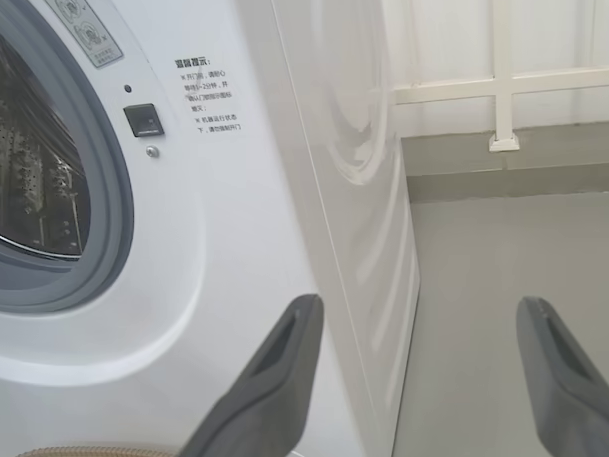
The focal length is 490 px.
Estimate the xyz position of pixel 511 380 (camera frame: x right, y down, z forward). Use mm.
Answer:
(277, 208, 620)

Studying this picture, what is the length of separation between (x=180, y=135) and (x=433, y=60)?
2.930 feet

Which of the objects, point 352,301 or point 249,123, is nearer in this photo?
point 249,123

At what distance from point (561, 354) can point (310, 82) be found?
1.061 ft

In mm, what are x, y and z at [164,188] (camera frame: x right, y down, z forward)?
(-100, -28, 382)

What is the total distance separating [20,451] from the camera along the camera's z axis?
0.627 metres

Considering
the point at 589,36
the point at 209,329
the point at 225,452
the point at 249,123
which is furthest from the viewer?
the point at 589,36

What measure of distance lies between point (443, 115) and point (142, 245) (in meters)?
0.911

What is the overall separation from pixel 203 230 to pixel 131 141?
78 mm

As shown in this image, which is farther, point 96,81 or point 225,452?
point 96,81

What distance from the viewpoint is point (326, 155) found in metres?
0.403

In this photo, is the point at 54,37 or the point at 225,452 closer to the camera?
the point at 225,452

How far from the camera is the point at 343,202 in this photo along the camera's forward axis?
440 mm

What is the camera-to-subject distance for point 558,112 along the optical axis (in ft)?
3.645

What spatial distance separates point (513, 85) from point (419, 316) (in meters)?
0.582

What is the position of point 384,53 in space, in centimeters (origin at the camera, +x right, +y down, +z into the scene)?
(10.4, -22.9, 63.4)

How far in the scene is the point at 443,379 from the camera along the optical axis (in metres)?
0.655

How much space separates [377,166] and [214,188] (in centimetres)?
26.1

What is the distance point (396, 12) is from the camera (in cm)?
104.7

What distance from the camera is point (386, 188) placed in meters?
0.612

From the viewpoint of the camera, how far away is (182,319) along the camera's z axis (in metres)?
0.434

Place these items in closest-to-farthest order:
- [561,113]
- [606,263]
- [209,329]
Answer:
1. [209,329]
2. [606,263]
3. [561,113]

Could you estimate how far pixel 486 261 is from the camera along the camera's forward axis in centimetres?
85.4
